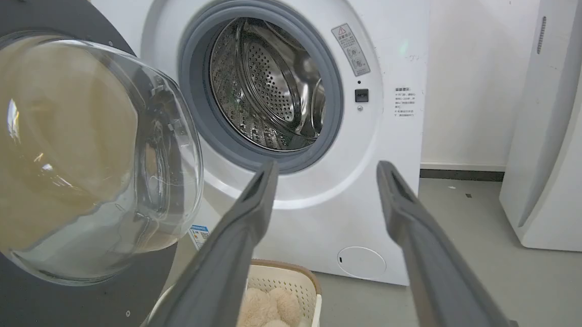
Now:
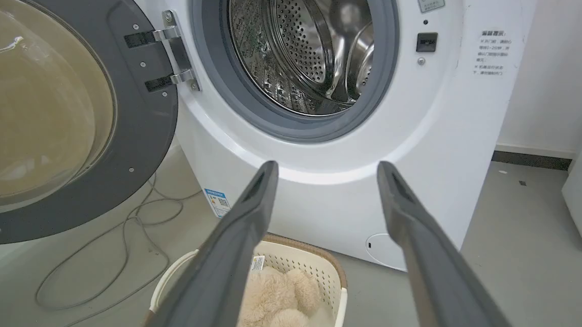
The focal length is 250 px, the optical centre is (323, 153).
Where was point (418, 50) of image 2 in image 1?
[357, 100]
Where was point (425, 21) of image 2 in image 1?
[359, 81]
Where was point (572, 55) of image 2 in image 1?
[490, 89]
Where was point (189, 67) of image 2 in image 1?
[178, 116]
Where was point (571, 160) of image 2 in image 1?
[503, 173]
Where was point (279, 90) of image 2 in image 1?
[253, 130]
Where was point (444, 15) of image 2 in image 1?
[371, 77]
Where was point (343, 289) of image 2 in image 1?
[318, 295]
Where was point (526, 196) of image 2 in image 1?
[472, 206]
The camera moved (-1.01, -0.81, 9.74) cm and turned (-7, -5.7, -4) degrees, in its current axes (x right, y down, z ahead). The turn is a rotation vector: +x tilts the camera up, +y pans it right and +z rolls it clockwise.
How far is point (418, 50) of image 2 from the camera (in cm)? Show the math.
Match in image 1: (357, 100)
Lens distortion: small
Without the rotation = (357, 100) rotated by (7, 5.7, 4) degrees = (389, 69)
Disparity in x = 389 - 418 = -29 px
Pixels from centre = 389 - 323 = 66 px
Depth = (focal length * move right - pixels from centre * move ahead) / disparity = (250 * (-1.01) - 66 * 9.74) / (-29) = (-252.5 - 642.84) / (-29) = -895.34 / (-29) = 30.9 cm
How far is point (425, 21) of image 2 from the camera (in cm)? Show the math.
Match in image 1: (359, 81)
Lens distortion: small
Without the rotation = (359, 81) rotated by (7, 5.7, 4) degrees = (393, 48)
Disparity in x = 393 - 425 = -32 px
Pixels from centre = 393 - 323 = 70 px
Depth = (focal length * move right - pixels from centre * move ahead) / disparity = (250 * (-1.01) - 70 * 9.74) / (-32) = (-252.5 - 681.8) / (-32) = -934.3 / (-32) = 29.2 cm
